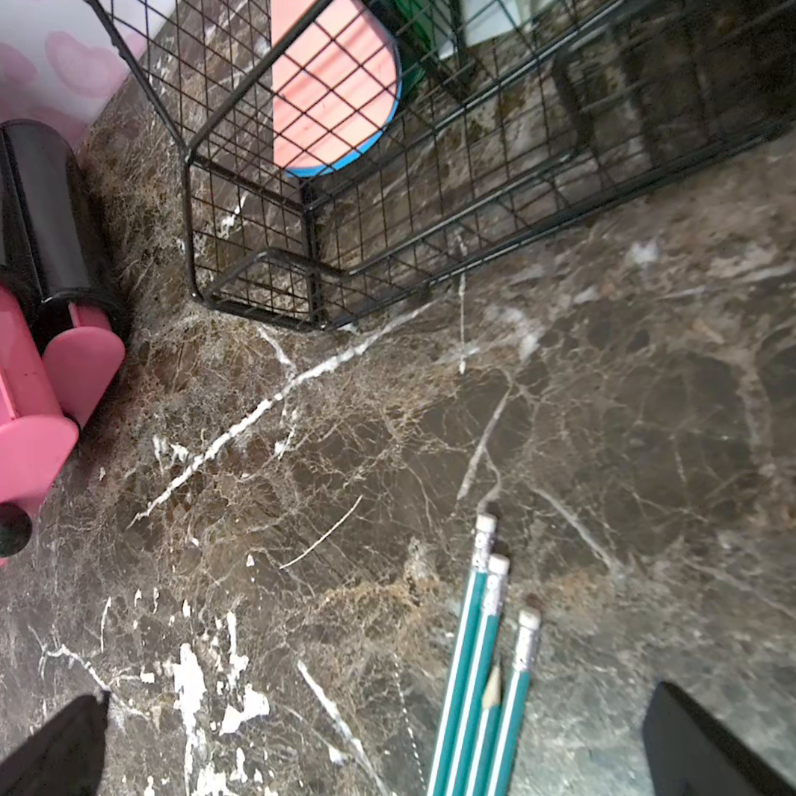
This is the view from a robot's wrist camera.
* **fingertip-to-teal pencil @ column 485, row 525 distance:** 4.2 inches
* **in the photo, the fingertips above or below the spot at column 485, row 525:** below
